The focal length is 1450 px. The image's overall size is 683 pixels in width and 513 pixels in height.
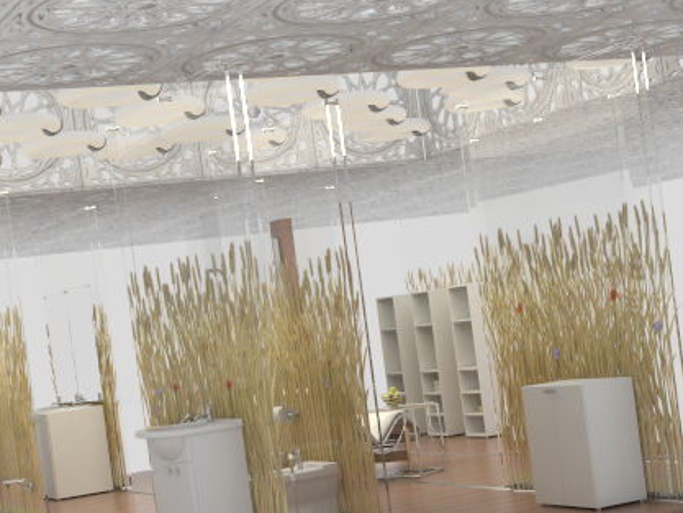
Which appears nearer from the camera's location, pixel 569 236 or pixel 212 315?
pixel 212 315

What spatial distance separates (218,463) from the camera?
728cm

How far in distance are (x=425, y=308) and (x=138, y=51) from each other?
770cm

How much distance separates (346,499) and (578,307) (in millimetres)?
1862

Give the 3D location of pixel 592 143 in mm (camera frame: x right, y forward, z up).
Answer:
(1454, 8707, 652)

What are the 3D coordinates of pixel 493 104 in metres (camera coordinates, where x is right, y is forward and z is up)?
(0.97, 9.53, 0.97)

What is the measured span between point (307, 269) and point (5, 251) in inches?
114

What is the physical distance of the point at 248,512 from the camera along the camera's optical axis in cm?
733

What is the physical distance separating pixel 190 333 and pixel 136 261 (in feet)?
2.73

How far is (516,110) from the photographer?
30.6 ft

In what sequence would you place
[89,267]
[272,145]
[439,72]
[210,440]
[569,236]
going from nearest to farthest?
[210,440] < [569,236] < [272,145] < [439,72] < [89,267]

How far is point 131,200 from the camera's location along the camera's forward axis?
27.7 ft

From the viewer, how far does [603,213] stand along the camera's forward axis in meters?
8.67

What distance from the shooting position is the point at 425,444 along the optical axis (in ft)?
45.8

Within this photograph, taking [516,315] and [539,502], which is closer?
[539,502]

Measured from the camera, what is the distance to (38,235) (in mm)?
14432

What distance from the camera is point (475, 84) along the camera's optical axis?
1184 cm

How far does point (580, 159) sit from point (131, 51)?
283 centimetres

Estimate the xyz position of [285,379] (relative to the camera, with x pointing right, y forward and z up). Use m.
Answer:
(-0.37, 9.73, -0.83)

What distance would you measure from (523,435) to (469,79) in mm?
3214

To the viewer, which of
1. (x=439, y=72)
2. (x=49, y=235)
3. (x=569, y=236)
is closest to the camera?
(x=569, y=236)

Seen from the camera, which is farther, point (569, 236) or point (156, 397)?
point (569, 236)

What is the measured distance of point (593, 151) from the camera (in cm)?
870
